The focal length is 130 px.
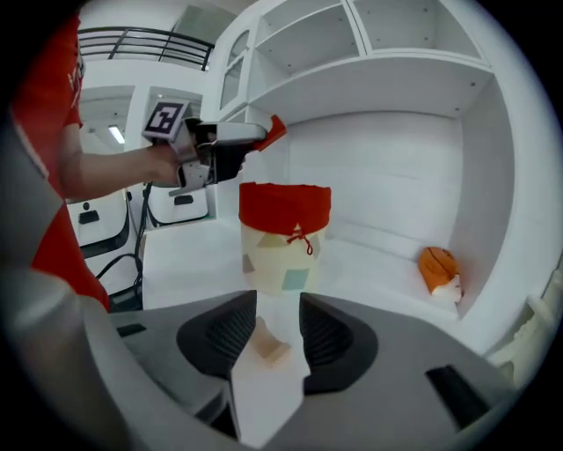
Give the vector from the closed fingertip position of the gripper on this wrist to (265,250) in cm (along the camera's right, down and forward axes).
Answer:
(-2.0, -1.2, 9.6)

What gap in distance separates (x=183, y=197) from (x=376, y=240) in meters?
1.284

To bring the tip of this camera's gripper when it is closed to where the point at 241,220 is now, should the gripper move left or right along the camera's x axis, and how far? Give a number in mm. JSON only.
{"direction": "left", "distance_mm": 64}

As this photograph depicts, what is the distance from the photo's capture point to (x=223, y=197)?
0.657 meters

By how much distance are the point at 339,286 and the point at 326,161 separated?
43.0cm

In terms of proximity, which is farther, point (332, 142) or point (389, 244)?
point (332, 142)

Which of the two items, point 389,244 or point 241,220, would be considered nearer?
point 241,220

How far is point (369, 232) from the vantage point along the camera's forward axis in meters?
0.416

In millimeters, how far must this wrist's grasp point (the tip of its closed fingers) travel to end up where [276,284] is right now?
120

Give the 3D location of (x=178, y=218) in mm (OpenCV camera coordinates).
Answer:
(-863, -50, 931)

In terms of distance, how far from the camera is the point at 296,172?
1.848 feet

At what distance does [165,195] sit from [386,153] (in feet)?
4.325

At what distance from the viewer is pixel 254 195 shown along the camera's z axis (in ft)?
0.599

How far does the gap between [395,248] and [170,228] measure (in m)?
0.911

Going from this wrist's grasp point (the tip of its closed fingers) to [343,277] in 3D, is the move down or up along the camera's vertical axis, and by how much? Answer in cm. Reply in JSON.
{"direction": "down", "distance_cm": 7.1}

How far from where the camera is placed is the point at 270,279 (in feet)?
0.706

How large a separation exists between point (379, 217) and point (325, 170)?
10.23 inches

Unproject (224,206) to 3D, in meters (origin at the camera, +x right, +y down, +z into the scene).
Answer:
(-0.310, -0.094, 0.673)

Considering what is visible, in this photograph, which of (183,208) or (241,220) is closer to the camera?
(241,220)

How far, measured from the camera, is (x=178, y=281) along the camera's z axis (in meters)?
0.225

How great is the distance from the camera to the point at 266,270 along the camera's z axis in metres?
0.212

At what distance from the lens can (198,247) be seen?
1.217ft

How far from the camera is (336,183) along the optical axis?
1.512ft

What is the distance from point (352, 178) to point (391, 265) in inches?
12.10

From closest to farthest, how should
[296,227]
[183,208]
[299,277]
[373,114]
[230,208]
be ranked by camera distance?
[296,227] < [299,277] < [373,114] < [230,208] < [183,208]

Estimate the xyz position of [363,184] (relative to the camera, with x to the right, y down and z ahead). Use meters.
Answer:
(0.273, -0.133, 0.398)

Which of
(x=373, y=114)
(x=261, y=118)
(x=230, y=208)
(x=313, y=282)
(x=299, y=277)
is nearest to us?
(x=299, y=277)
